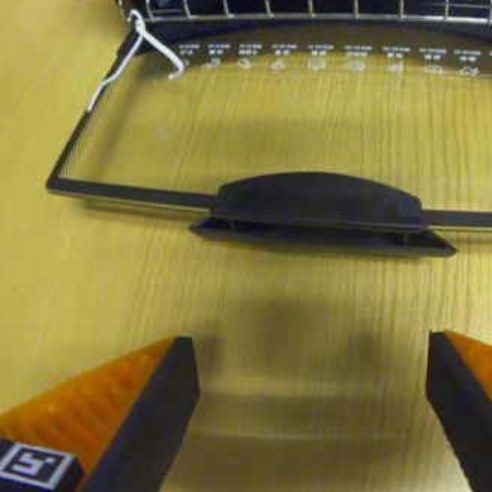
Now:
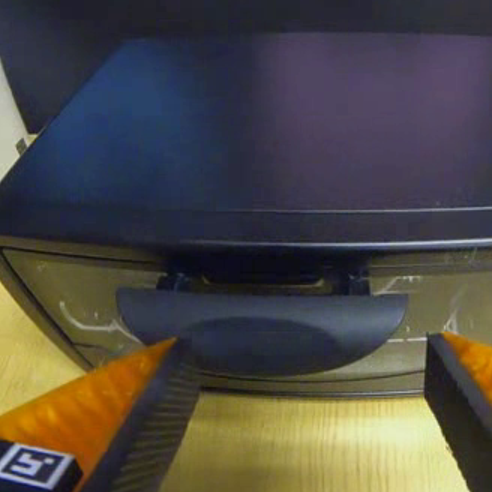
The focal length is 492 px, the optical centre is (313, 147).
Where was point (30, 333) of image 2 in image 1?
[79, 37]
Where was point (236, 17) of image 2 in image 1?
out of view
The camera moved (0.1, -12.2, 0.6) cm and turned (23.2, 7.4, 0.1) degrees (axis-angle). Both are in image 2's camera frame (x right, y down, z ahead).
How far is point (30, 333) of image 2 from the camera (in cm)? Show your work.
Match in image 1: (79, 37)
Lens distortion: too large to triangulate
Estimated depth ≈ 30.0 cm
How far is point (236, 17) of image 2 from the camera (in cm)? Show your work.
Match in image 1: out of view, so can't triangulate
Estimated depth ≈ 65.0 cm
